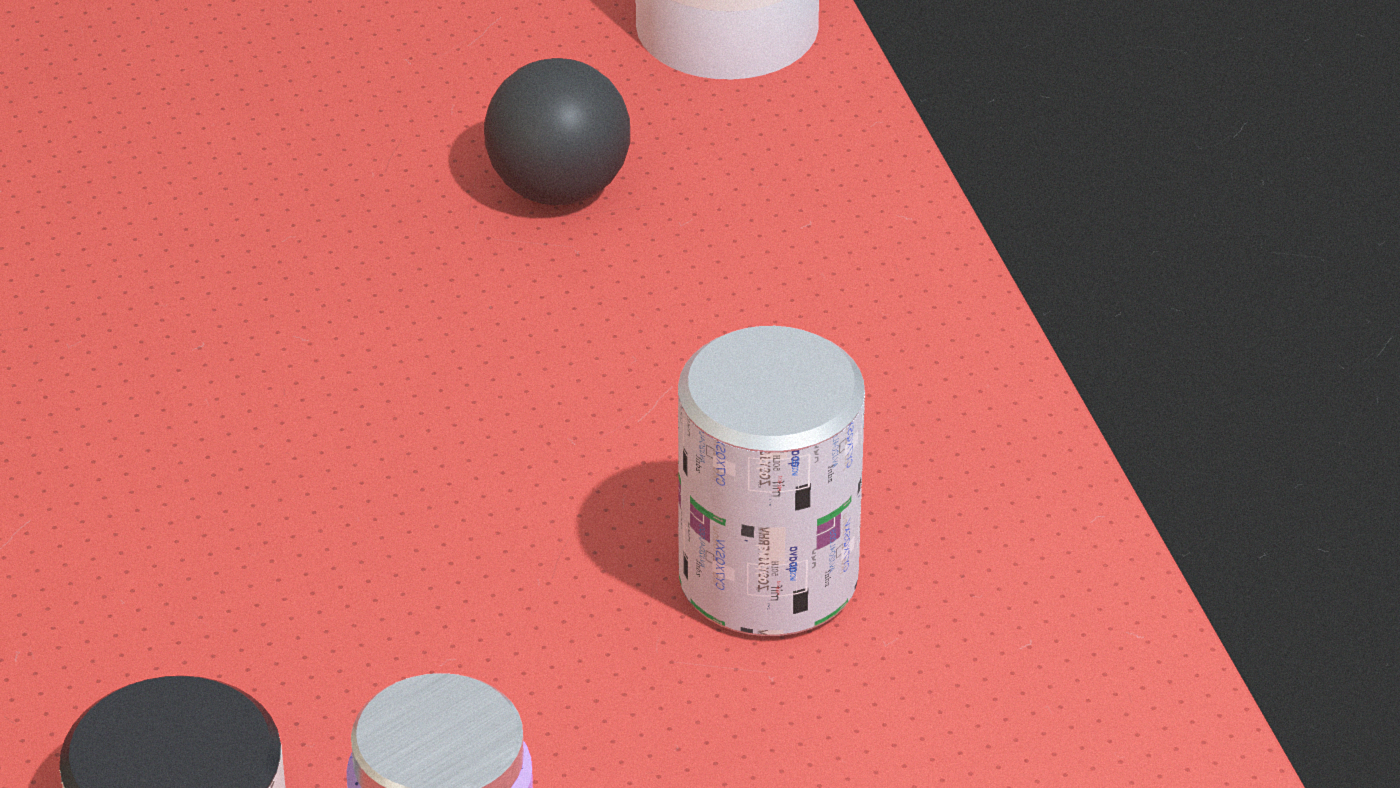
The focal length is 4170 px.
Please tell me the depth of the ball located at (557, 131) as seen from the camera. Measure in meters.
1.86

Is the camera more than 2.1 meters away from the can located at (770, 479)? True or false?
false

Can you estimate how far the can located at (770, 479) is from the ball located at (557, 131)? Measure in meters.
0.29

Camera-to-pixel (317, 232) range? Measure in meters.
1.89

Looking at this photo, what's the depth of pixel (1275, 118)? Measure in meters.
3.49

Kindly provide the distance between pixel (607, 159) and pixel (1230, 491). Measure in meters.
1.36

